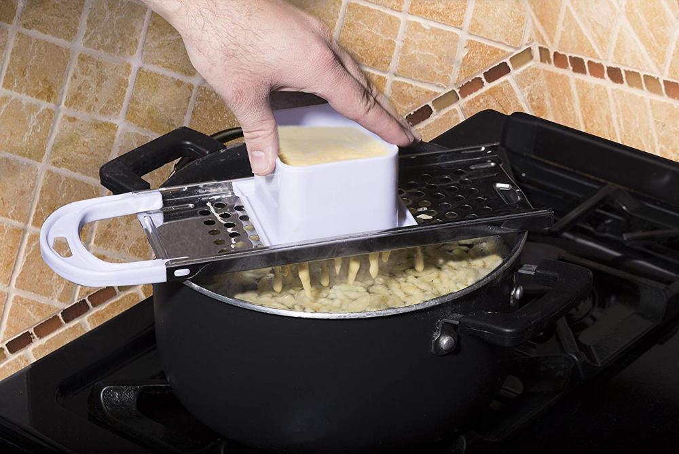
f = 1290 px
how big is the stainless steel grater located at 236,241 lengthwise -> 11.8 in
